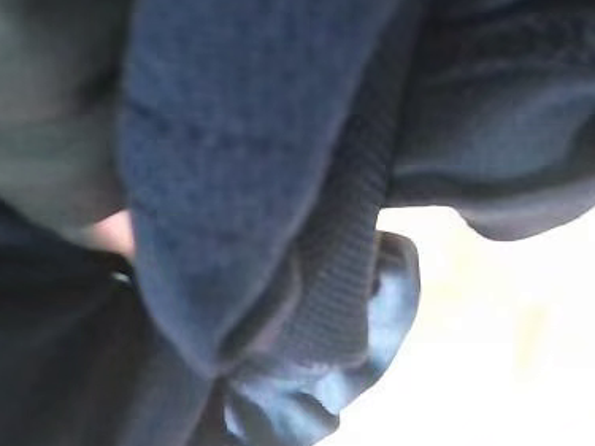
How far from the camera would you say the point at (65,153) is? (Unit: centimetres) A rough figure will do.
About 6 centimeters
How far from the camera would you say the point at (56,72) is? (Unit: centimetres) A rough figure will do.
About 5 centimeters
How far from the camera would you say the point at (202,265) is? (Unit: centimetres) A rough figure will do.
About 6 centimeters
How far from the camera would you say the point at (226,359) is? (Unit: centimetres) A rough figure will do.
About 7 centimeters
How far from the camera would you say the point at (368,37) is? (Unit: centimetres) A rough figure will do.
About 5 centimeters
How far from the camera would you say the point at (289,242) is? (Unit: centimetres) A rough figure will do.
About 6 centimeters
